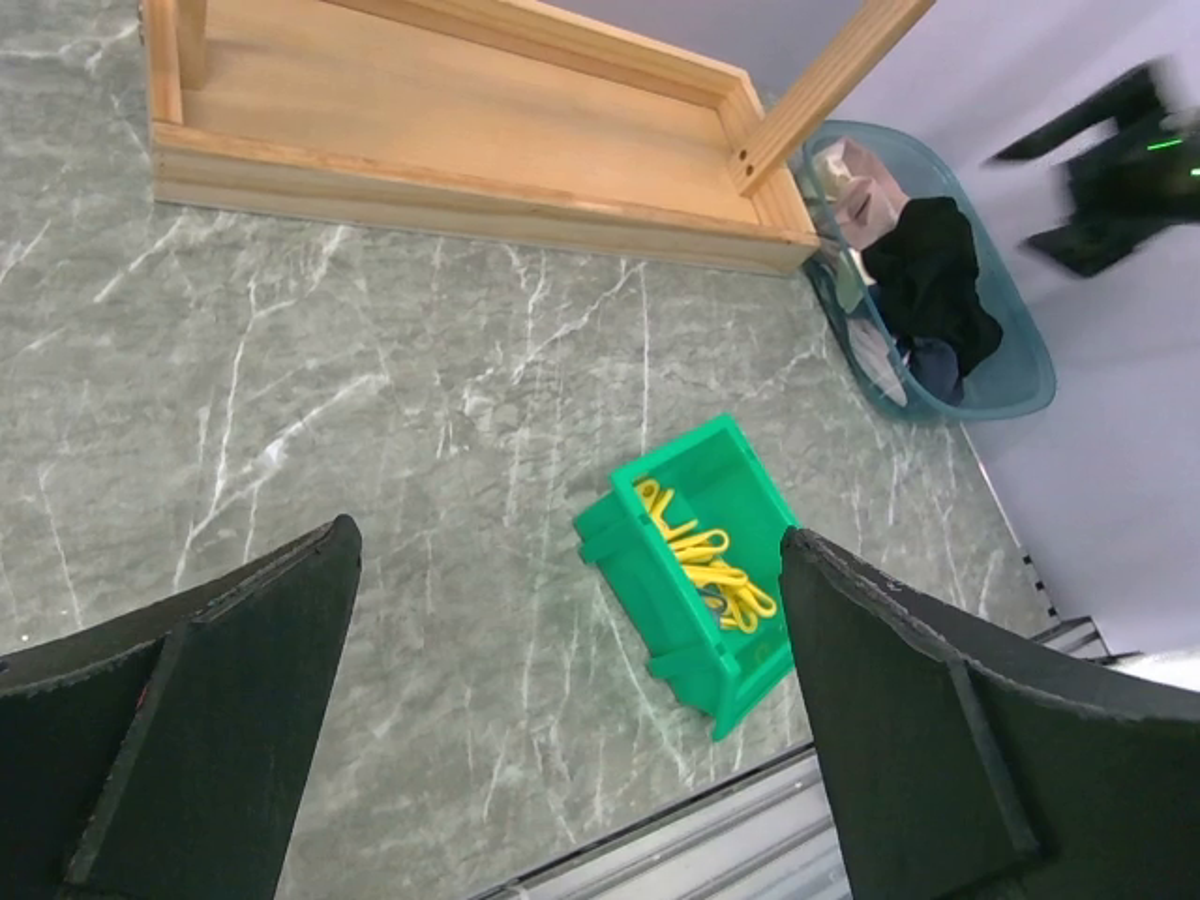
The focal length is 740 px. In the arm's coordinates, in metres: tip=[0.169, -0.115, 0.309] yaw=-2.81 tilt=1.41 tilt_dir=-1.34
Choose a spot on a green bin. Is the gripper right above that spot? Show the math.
Green bin: at (719, 670)
Where the gripper would land: (293, 726)
Gap right in the picture ≈ 0.224 m
Gap up in the picture ≈ 0.043 m
Picture right, in the arm's axes = (cos(yaw), sin(yaw)) = (cos(-2.81), sin(-2.81)) = (-0.946, -0.326)
Picture up, in the arm's axes = (-sin(yaw), cos(yaw)) = (0.326, -0.946)
Move = gap right × picture right + gap up × picture up = 0.224 × (-0.946, -0.326) + 0.043 × (0.326, -0.946) = (-0.198, -0.114) m
Goal = tip + move = (0.169, -0.115) + (-0.198, -0.114) = (-0.029, -0.229) m
Distance to move = √((-0.198)² + (-0.114)²) = 0.228 m
Lined up (within 0.02 m)? 0.228 ≥ 0.02, so no
